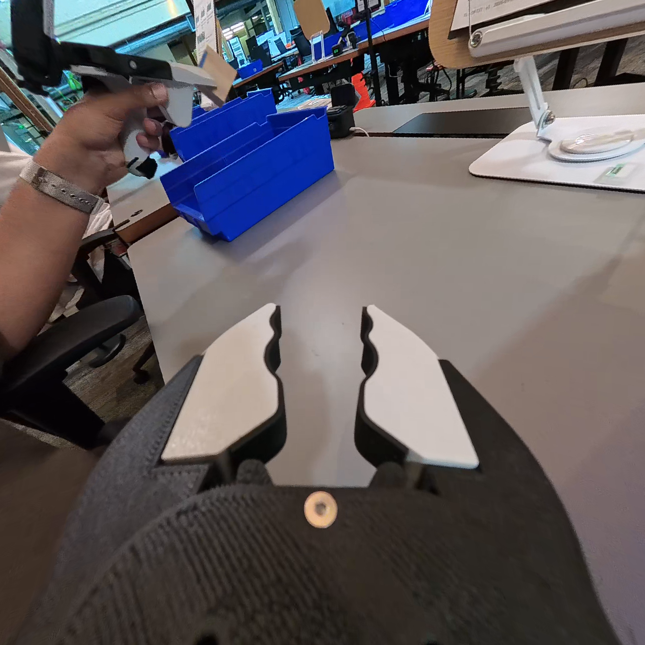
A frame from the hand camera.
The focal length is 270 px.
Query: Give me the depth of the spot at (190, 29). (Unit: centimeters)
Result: It's about 498.9 cm away.
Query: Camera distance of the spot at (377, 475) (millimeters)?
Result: 60 mm.
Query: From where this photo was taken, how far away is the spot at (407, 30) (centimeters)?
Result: Looks like 151.3 cm.
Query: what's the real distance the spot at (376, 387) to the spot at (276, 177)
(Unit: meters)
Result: Estimated: 0.484 m.
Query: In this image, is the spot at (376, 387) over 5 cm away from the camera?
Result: yep
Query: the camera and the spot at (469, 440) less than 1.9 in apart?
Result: nope
